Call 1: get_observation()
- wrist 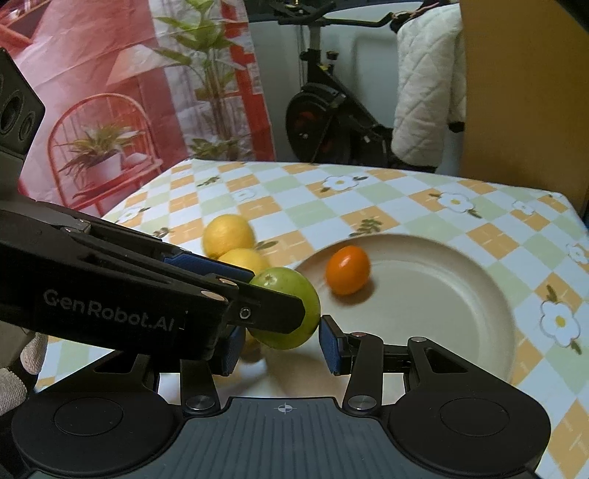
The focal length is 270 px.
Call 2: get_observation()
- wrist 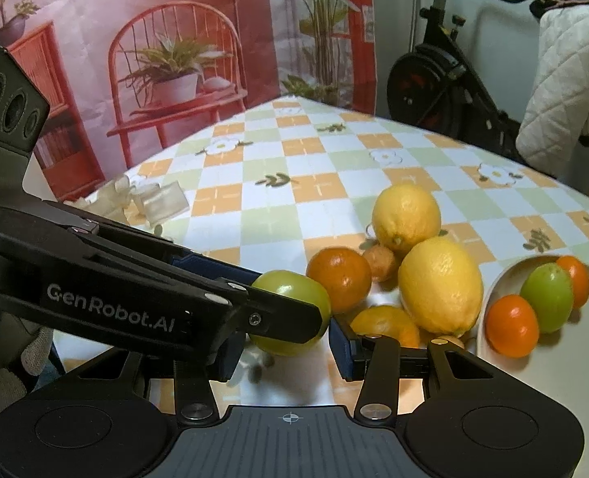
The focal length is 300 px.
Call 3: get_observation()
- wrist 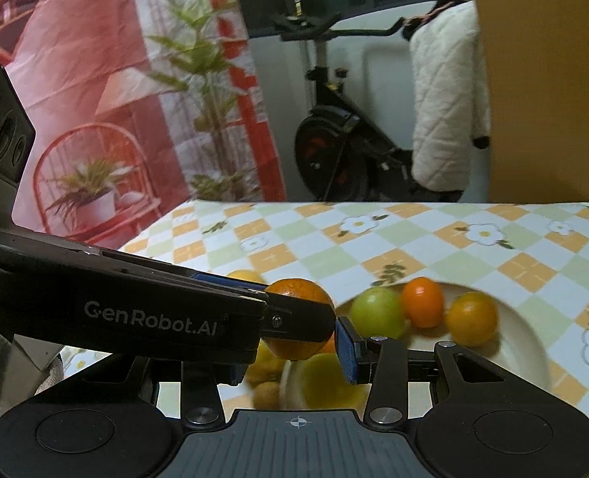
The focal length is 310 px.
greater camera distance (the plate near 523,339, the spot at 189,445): plate near 523,339
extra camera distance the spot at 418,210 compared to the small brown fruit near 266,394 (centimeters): 23.3
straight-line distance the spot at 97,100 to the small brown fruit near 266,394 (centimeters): 98.6
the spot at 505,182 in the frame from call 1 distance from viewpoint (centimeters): 41.8
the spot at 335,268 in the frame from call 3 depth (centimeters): 35.9
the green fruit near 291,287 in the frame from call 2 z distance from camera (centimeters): 14.0
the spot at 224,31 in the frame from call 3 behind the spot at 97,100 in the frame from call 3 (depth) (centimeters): 16.4
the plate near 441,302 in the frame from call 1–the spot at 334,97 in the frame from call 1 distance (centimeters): 109.7
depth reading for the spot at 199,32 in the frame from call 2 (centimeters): 71.2
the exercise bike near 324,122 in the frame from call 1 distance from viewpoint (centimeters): 113.8
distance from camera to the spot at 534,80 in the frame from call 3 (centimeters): 35.4
